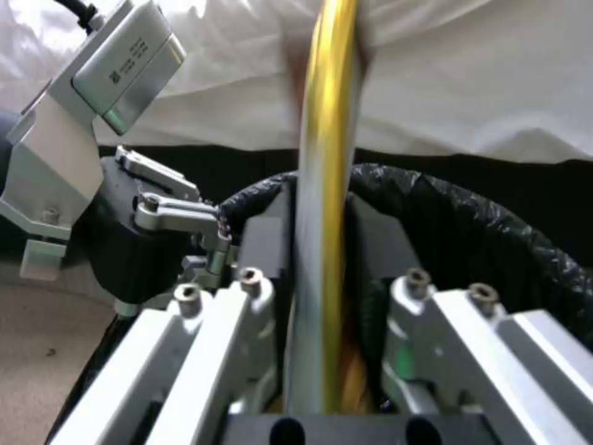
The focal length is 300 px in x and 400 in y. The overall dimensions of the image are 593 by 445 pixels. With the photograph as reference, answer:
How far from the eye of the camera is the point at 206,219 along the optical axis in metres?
0.152

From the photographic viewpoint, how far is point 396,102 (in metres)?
0.388

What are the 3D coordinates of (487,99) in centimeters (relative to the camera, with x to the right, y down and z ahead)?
(24.1, -12.2, 37.5)

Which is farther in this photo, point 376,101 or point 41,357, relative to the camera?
point 41,357

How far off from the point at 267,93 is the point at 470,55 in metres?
0.261

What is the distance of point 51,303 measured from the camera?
0.686 metres

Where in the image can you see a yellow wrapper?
(328, 154)

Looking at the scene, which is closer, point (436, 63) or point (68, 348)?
point (436, 63)

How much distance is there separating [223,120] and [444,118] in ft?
0.980

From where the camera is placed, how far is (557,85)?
0.363 metres

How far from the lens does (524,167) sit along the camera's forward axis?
405 millimetres

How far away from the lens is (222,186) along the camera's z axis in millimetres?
486

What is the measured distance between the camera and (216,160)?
46.6cm

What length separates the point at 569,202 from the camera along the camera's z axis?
41.5 cm

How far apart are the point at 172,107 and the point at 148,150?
9.4 cm

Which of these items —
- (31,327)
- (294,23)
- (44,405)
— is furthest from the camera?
(31,327)

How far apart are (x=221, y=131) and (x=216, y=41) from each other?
93 millimetres

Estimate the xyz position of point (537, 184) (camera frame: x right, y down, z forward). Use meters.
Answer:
(0.334, -0.045, 0.412)
